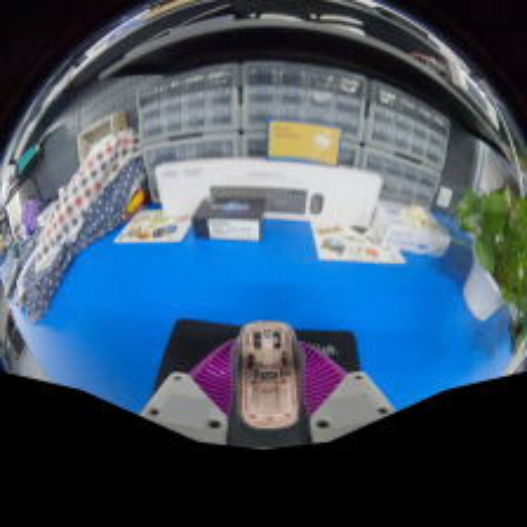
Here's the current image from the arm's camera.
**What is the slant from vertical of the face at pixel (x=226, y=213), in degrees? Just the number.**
85

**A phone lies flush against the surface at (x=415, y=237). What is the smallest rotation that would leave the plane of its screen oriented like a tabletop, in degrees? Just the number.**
89

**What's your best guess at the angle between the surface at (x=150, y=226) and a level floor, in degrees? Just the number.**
2

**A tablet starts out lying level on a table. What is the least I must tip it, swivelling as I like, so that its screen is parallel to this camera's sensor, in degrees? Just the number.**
47

